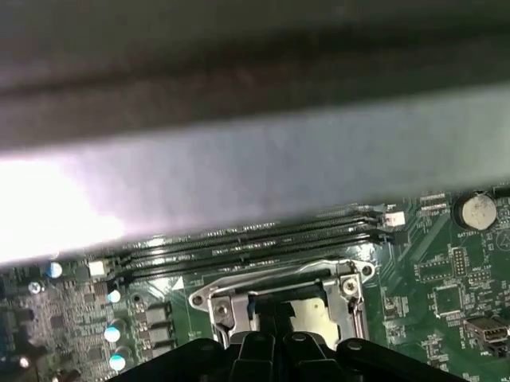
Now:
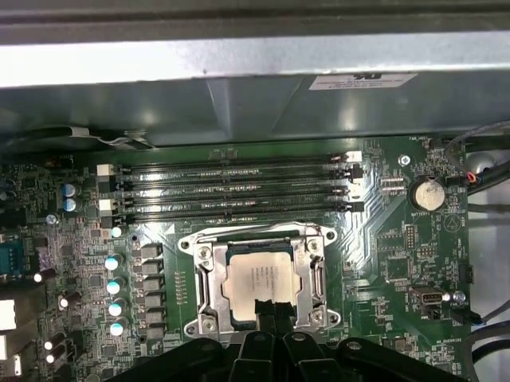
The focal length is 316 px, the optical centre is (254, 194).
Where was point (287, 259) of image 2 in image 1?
[320, 306]
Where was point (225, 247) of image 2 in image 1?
[245, 298]
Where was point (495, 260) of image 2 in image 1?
out of view
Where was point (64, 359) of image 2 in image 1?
out of view
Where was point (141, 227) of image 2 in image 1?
[143, 284]
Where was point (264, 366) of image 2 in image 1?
on the gripper
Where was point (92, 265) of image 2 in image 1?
[89, 336]
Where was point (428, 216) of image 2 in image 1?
[477, 235]
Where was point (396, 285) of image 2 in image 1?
[448, 319]
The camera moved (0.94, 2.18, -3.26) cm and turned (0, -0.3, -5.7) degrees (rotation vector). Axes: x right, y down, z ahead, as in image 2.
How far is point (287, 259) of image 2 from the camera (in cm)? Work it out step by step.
Same point in image 1: (320, 306)
Lens distortion: small
With the camera's turn undone = (320, 306) rotated by (0, 0.3, 5.7) degrees = (310, 312)
Disparity in y = 312 − 259 = 53 px
Pixels from centre = 312 − 194 = 118 px
Depth = (focal length × move down − pixels from centre × move ahead) ÷ disparity = (316 × 2.18 − 118 × (-3.26)) ÷ 53 = (688.88 − (-384.68)) ÷ 53 = 1073.56 ÷ 53 = 20.3 cm
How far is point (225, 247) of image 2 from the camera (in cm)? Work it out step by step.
Same point in image 1: (245, 298)
Lens distortion: small
With the camera's turn undone = (245, 298) rotated by (0, 0.3, 5.7) degrees = (236, 297)
Disparity in y = 297 − 247 = 50 px
Pixels from centre = 297 − 194 = 103 px
Depth = (focal length × move down − pixels from centre × move ahead) ÷ disparity = (316 × 2.18 − 103 × (-3.26)) ÷ 50 = (688.88 − (-335.78)) ÷ 50 = 1024.66 ÷ 50 = 20.5 cm
